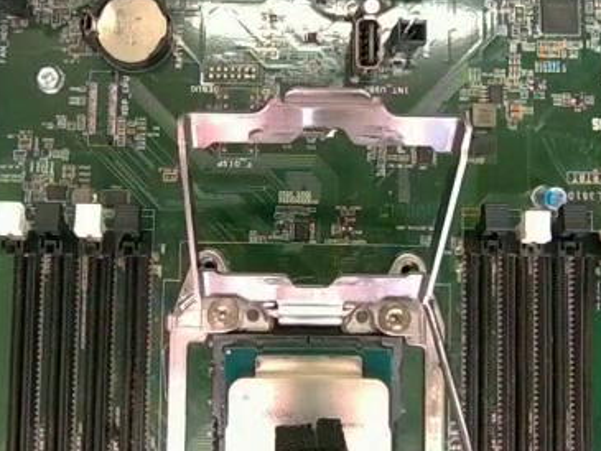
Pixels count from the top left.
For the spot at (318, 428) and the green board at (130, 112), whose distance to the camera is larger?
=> the green board at (130, 112)
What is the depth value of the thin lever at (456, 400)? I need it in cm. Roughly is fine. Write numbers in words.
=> eighteen centimetres
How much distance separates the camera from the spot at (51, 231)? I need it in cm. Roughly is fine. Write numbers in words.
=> sixteen centimetres
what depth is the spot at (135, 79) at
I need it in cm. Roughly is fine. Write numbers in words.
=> eighteen centimetres
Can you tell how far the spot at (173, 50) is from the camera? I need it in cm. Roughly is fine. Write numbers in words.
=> eighteen centimetres
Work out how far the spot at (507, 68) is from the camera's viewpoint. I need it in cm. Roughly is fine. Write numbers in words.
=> nineteen centimetres
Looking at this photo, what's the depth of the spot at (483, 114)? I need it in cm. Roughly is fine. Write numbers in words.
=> nineteen centimetres
